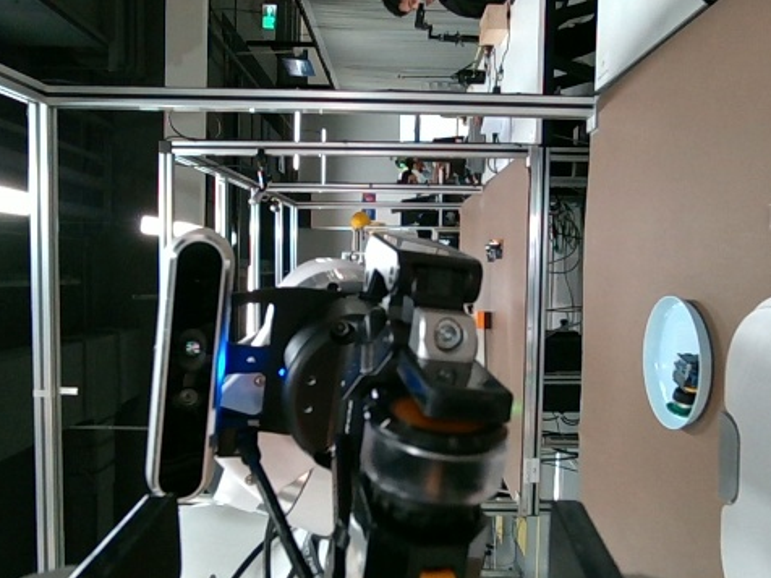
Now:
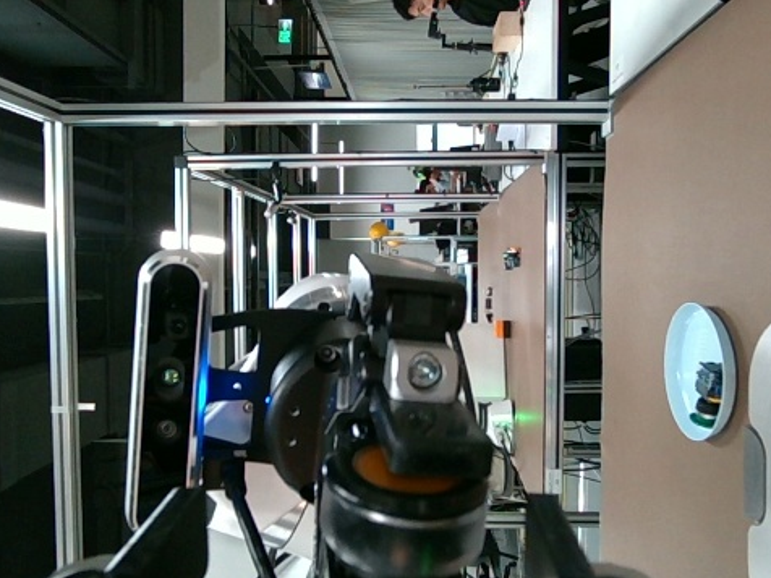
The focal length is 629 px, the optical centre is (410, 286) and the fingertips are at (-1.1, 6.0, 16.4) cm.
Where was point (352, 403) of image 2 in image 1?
[377, 366]
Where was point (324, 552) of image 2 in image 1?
[360, 492]
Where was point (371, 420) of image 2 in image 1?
[398, 378]
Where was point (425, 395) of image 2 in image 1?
[448, 355]
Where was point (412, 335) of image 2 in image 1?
[435, 304]
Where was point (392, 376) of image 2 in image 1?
[420, 338]
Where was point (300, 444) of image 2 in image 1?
[315, 411]
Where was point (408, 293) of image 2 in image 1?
[431, 267]
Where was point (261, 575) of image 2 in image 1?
[272, 535]
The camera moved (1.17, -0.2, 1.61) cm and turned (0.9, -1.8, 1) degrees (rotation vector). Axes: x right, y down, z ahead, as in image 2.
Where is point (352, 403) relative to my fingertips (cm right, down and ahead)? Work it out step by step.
Match in image 1: (377, 366)
Lens distortion: small
Without the rotation = (377, 366) rotated by (-0.9, 1.8, -1) degrees = (398, 376)
Parallax in x = 398 - 352 = 46 px
Pixels from centre = 398 - 410 = -12 px
Depth = (focal length × move right - pixels from centre × move ahead) / parallax = (629 × 1.17 - (-12) × 1.61) / 46 = (735.93 - (-19.32)) / 46 = 755.25 / 46 = 16.4 cm
Right of the camera = (x - centre x) × depth / focal length = (352 - 410) × 16.4 / 629 = -1.5 cm
Down from the camera = (y - centre y) × depth / focal length = (403 - 286) × 16.4 / 629 = 3.1 cm
From the fingertips = (right, down, depth) - fingertips = (-1.5, 3.1, 16.4) - (-1.1, 6.0, 16.4) = (-0.4, -2.9, 0.0) cm
Is that point where the fingertips would close? no
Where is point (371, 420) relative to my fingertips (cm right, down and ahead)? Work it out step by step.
Match in image 1: (398, 378)
Lens distortion: small
Without the rotation = (398, 378) rotated by (-0.9, 1.8, -1) degrees = (419, 388)
Parallax in x = 419 - 371 = 48 px
Pixels from centre = 419 - 410 = 9 px
Depth = (focal length × move right - pixels from centre × move ahead) / parallax = (629 × 1.17 - 9 × 1.61) / 48 = (735.93 - 14.49) / 48 = 721.44 / 48 = 15.0 cm
Right of the camera = (x - centre x) × depth / focal length = (371 - 410) × 15.0 / 629 = -0.9 cm
Down from the camera = (y - centre y) × depth / focal length = (420 - 286) × 15.0 / 629 = 3.2 cm
From the fingertips = (right, down, depth) - fingertips = (-0.9, 3.2, 15.0) - (-1.1, 6.0, 16.4) = (0.2, -2.8, -1.4) cm
Is that point where the fingertips would close? no
